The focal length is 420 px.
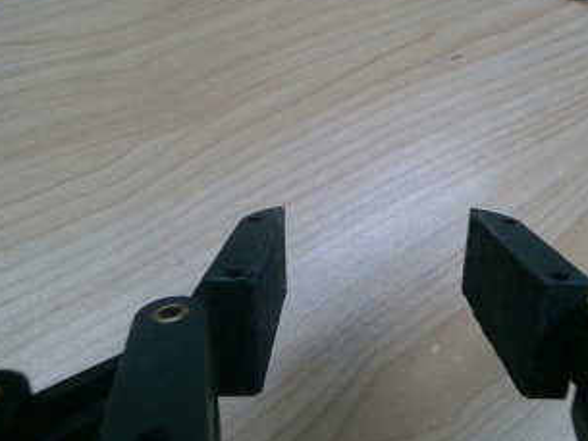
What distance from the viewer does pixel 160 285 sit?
0.140 metres

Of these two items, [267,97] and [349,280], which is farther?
[267,97]

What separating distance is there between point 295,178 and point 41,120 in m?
0.109

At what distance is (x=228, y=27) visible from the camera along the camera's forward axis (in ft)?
0.703

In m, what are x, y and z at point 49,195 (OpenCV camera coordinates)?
(-0.088, -0.009, 0.160)

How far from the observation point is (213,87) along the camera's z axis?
19.0cm

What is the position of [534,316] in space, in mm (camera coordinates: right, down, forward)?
(42, 17, 69)

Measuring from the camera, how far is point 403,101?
18.3cm

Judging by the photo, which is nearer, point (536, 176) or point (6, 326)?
point (6, 326)

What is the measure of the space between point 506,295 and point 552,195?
0.098 metres

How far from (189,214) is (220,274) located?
8.4 cm

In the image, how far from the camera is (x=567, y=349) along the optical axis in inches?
2.66

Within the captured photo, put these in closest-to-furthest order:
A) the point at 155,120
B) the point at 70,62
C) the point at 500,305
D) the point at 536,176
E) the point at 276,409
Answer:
the point at 500,305 → the point at 276,409 → the point at 536,176 → the point at 155,120 → the point at 70,62

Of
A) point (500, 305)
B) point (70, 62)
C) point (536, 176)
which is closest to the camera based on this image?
point (500, 305)

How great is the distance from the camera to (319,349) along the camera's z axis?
0.126 metres

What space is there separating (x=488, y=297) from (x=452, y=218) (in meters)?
0.067

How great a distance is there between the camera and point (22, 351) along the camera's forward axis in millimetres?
130

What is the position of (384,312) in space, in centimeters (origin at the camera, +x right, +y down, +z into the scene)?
(2.9, 3.0, 13.1)

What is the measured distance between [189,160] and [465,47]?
14.7 cm

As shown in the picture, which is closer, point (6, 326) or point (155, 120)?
point (6, 326)

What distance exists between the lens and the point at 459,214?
0.150m

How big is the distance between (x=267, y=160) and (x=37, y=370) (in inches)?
3.92

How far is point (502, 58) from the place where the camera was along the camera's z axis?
0.651 feet
